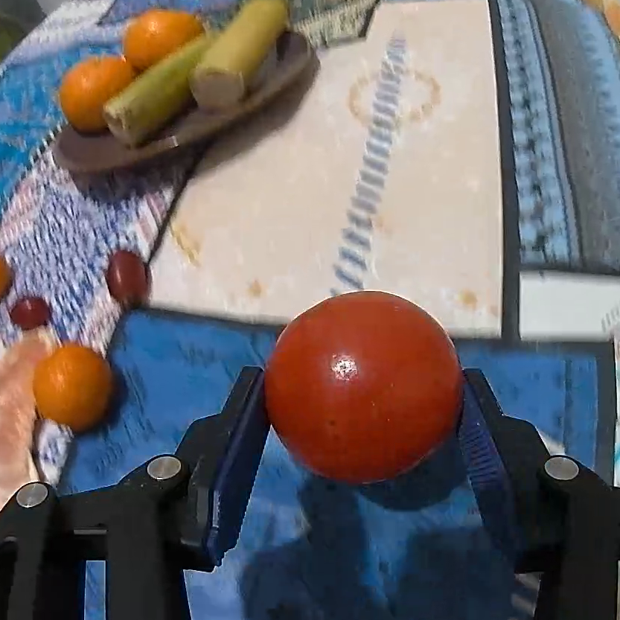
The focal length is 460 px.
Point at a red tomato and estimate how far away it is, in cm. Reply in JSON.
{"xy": [365, 375], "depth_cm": 9.8}
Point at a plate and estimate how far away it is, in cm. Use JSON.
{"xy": [83, 153], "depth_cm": 27.2}
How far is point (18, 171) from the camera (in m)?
0.307
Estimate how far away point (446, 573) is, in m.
0.127
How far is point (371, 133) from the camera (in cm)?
24.1
